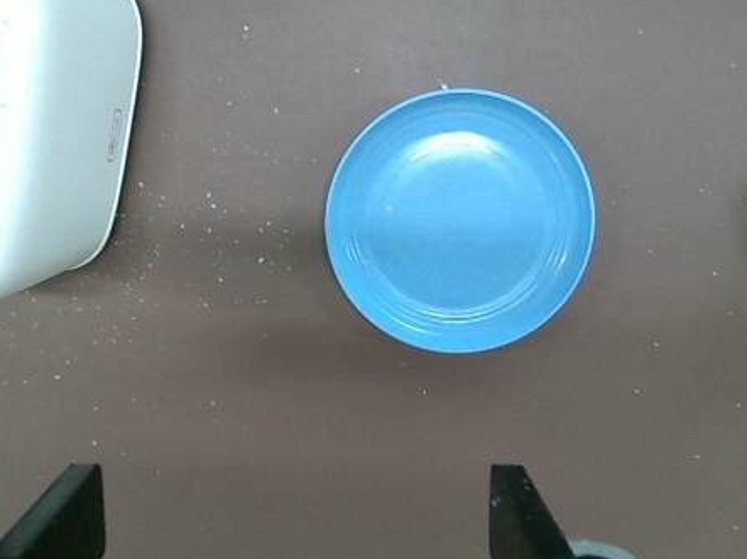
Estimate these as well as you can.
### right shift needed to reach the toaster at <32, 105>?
no

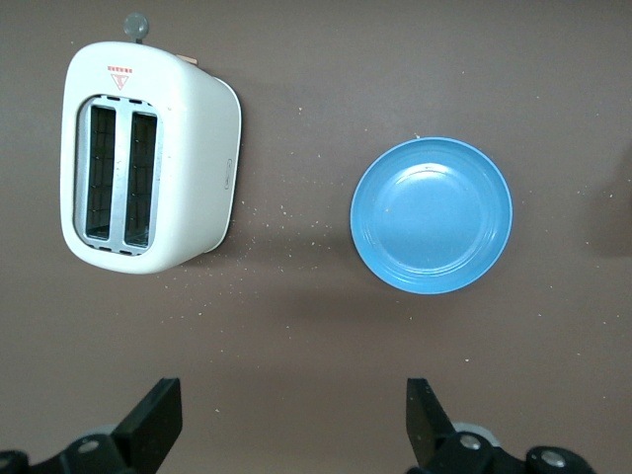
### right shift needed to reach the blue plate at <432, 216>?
yes

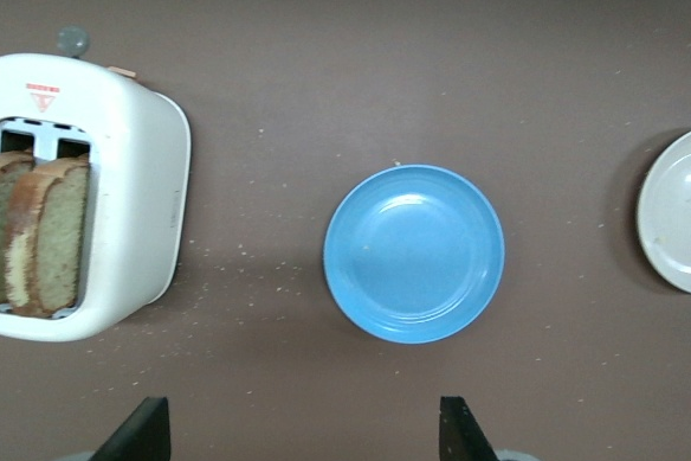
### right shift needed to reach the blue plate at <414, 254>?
yes

